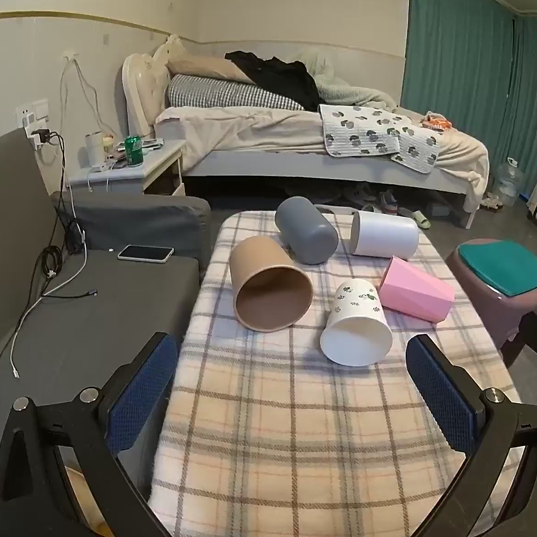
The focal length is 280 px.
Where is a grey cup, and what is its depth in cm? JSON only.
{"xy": [305, 229], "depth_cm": 39.8}
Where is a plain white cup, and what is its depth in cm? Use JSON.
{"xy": [385, 234], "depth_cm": 41.5}
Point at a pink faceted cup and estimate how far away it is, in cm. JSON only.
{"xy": [417, 291], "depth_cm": 31.5}
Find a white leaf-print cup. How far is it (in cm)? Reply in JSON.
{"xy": [356, 323], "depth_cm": 25.7}
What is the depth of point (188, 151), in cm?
133.0
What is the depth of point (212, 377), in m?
0.261
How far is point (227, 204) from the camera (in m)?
1.678
